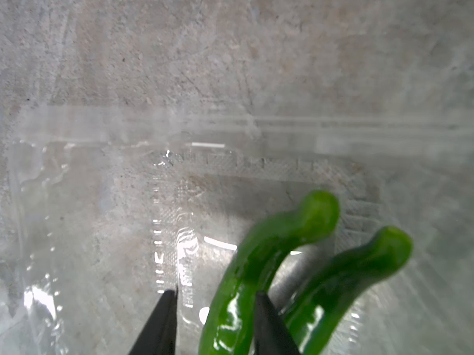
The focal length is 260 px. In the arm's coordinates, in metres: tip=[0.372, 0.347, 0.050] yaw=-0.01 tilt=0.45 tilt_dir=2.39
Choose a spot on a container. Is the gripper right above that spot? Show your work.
Container: pixel (141, 190)
Spot straight below the gripper: (235, 282)
Offset right in the image ≈ -0.058 m
Offset up in the image ≈ 0.025 m
Image right, in the arm's axes = (cos(yaw), sin(yaw)) = (cos(-0.01), sin(-0.01)) = (1.000, -0.010)
Image up, in the arm's axes = (-sin(yaw), cos(yaw)) = (0.010, 1.000)
Move = offset right × image right + offset up × image up = -0.058 × (1.000, -0.010) + 0.025 × (0.010, 1.000) = (-0.058, 0.026) m
Goal = tip + move = (0.372, 0.347) + (-0.058, 0.026) = (0.314, 0.373) m
Distance to move = √((-0.058)² + 0.026²) = 0.064 m
Lined up (within 0.02 m)? 0.064 ≥ 0.02, so no
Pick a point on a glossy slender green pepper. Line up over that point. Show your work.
Glossy slender green pepper: pixel (358, 268)
Spot straight below the gripper: (235, 282)
Offset right in the image ≈ 0.046 m
Offset up in the image ≈ 0.009 m
Image right, in the arm's axes = (cos(yaw), sin(yaw)) = (cos(-0.01), sin(-0.01)) = (1.000, -0.010)
Image up, in the arm's axes = (-sin(yaw), cos(yaw)) = (0.010, 1.000)
Move = offset right × image right + offset up × image up = 0.046 × (1.000, -0.010) + 0.009 × (0.010, 1.000) = (0.046, 0.009) m
Goal = tip + move = (0.372, 0.347) + (0.046, 0.009) = (0.418, 0.356) m
Distance to move = √(0.046² + 0.009²) = 0.047 m
Lined up before the move (within 0.02 m)? 0.047 ≥ 0.02, so no
